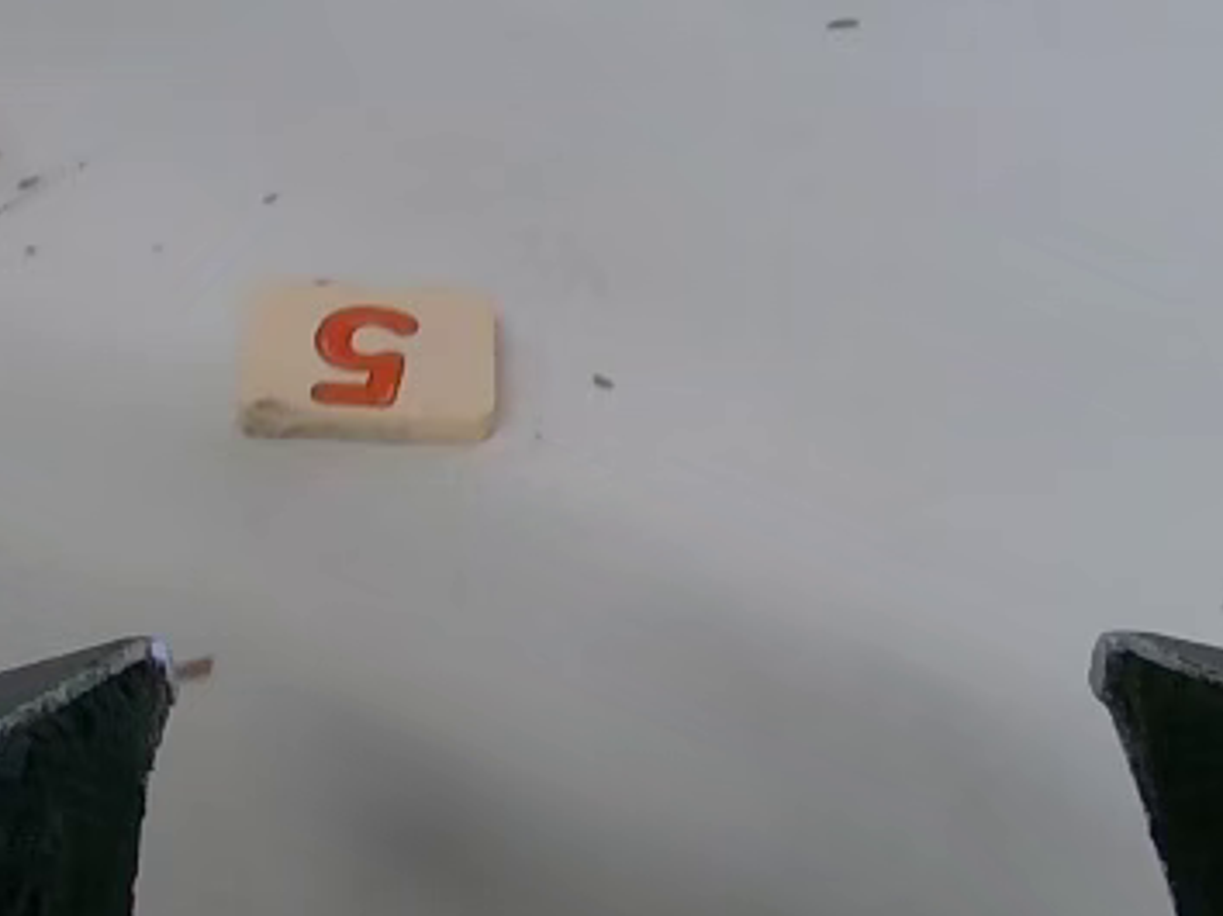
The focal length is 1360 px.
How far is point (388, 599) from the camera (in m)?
0.161
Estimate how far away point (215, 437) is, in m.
0.179
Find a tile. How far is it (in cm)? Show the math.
Location: (392, 364)
Opposite edges: (244, 359), (496, 367)
Size in the image = √((496 - 244)² + (367 - 359)²) = 252 px
Real size ≈ 3.4 cm
Distance = focal length · real size / size in the image = 1360 · 3.4 / 252 = 18.3 cm
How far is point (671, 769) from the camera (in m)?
0.145
